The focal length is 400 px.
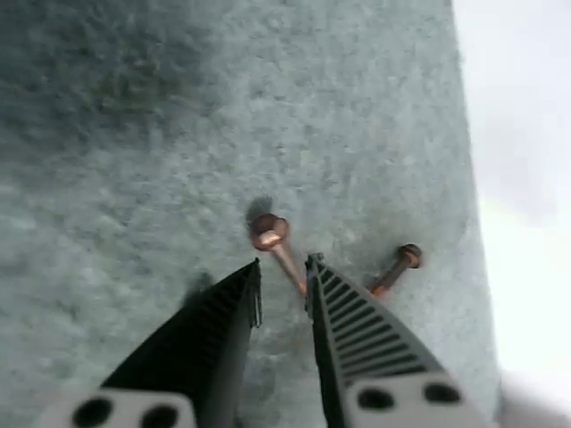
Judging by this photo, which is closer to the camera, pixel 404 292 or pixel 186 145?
pixel 186 145

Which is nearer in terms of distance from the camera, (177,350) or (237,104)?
(177,350)

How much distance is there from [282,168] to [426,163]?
16.6 cm

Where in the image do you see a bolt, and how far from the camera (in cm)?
[270,234], 19.6 cm

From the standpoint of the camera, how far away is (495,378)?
0.524 meters

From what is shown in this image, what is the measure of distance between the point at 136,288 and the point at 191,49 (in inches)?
3.99

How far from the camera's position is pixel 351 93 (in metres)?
0.249

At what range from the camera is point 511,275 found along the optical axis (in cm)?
44.8

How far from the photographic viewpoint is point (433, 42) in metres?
0.317

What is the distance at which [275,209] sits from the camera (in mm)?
212

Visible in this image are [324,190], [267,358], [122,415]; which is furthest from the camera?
[324,190]

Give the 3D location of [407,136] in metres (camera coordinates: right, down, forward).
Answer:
(0.092, -0.058, 0.303)

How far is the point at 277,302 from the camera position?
220 millimetres

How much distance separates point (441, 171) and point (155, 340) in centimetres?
31.1

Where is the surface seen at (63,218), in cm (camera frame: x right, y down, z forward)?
(-7.7, 0.2, 14.1)

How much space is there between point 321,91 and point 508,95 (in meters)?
0.220

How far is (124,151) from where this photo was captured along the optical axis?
0.504 feet

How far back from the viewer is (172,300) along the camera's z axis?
17.4cm
